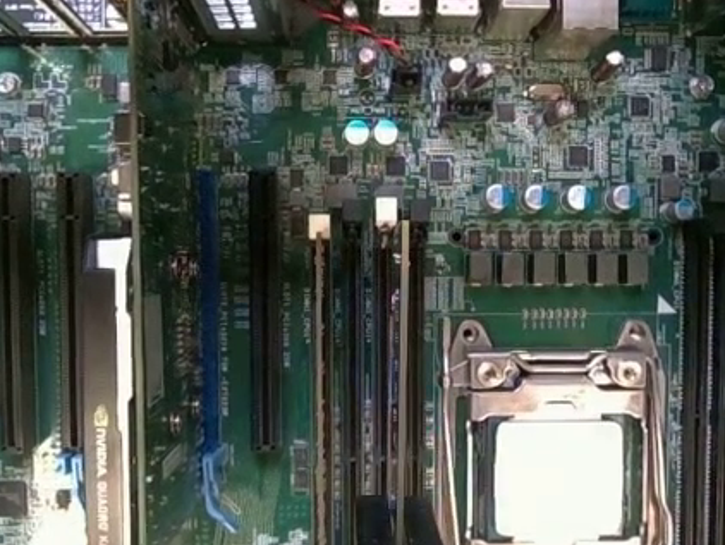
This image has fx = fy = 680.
The estimated distance from the processor socket @ (550,477) to pixel (277,200) is 127 millimetres.
In this image, the depth of the processor socket @ (550,477) is roughly 219 millimetres.
Looking through the camera, pixel (157,471) is about 160 millimetres away.
Pixel (385,112) and pixel (327,76) sit about 22 millimetres from each other.
Pixel (327,76) is at a depth of 225 millimetres.
The distance between the camera and pixel (277,200) comes out to 221 millimetres.
